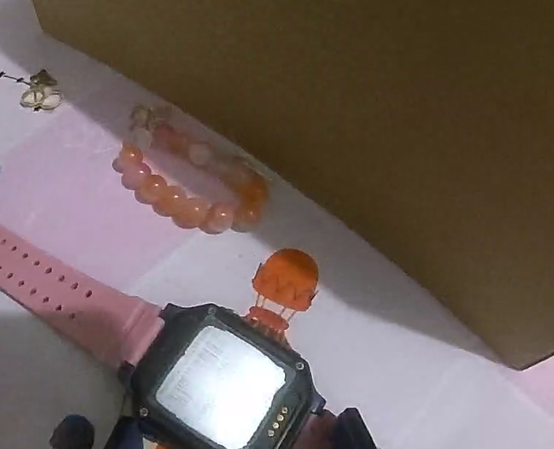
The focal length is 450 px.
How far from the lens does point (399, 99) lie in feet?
0.383

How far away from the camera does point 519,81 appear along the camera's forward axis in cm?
8.6

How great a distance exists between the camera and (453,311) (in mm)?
151

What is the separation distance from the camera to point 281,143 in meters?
0.165

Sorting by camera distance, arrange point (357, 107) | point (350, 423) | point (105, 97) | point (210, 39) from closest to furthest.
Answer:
point (350, 423)
point (357, 107)
point (210, 39)
point (105, 97)

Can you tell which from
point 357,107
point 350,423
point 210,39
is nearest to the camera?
point 350,423

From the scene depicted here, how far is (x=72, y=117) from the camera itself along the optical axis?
0.611 ft

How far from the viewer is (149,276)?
14.7 centimetres

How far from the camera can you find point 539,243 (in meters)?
0.108

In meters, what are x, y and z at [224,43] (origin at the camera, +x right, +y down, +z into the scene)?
(-0.017, -0.065, 0.149)

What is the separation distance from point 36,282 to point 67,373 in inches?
1.31

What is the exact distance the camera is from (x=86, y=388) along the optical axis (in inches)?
4.89

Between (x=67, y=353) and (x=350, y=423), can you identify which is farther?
(x=67, y=353)

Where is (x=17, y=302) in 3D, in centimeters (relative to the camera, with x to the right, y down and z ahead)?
(-9.1, 2.4, 13.7)

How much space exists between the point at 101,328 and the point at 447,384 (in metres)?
0.114

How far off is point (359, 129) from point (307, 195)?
0.043 meters

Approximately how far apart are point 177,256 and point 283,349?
5.4 cm

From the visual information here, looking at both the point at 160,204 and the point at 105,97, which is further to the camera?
the point at 105,97

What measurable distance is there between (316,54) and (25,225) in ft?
0.399

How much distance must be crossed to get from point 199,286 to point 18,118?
127 millimetres

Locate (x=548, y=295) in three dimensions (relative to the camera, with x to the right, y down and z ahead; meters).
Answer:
(0.080, 0.017, 0.113)

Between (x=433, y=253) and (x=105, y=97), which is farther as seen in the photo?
(x=105, y=97)

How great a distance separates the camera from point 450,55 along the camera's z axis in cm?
9.5
